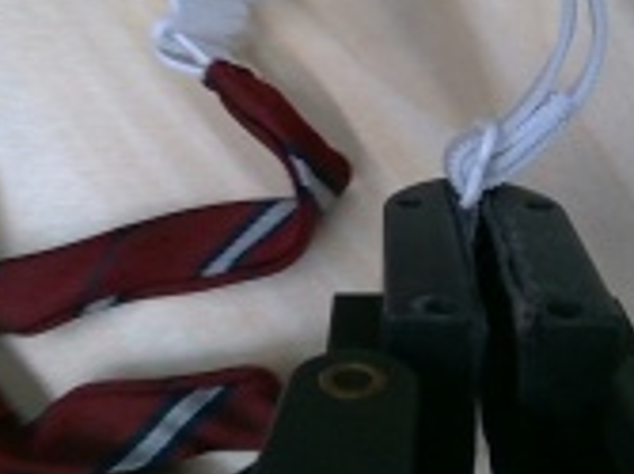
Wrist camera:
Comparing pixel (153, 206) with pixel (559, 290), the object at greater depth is pixel (153, 206).
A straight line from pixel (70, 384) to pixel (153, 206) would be 3.6 cm long.
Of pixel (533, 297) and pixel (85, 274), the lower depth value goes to pixel (533, 297).
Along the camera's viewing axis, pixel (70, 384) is 15.4 cm out.
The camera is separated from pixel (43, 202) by 15.3 cm.
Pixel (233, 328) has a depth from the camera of 15.0 cm.
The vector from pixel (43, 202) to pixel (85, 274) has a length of 1.8 cm.
